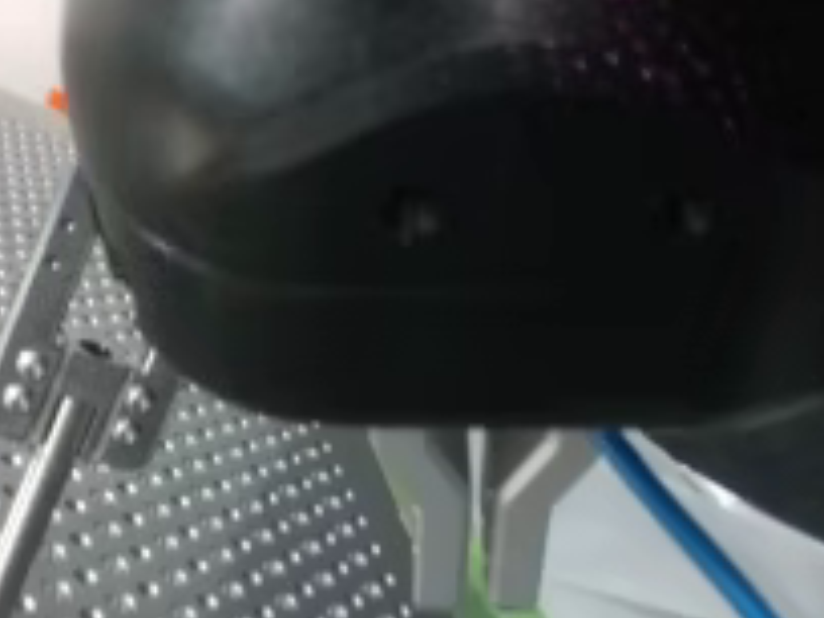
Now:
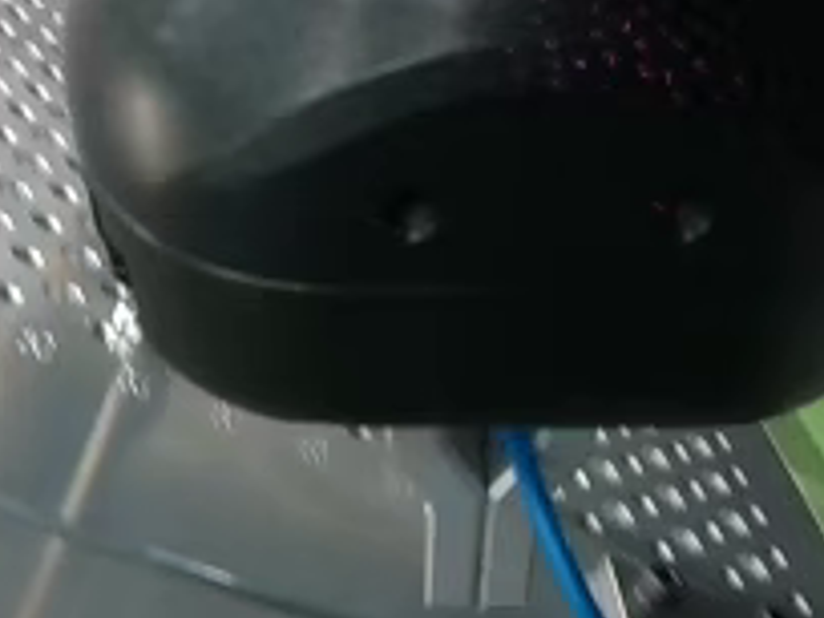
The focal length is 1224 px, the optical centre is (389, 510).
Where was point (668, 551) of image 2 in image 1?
out of view
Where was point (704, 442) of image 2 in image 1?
out of view
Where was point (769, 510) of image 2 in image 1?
out of view
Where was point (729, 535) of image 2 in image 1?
out of view
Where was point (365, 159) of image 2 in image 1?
on the gripper
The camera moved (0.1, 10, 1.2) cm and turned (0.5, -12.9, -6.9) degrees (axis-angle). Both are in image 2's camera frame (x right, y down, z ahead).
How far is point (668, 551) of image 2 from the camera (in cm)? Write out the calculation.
Match in image 1: out of view, so can't triangulate
Depth by eye ≈ 29.5 cm
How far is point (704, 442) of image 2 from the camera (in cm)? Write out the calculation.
Match in image 1: out of view, so can't triangulate
Depth by eye ≈ 36.4 cm
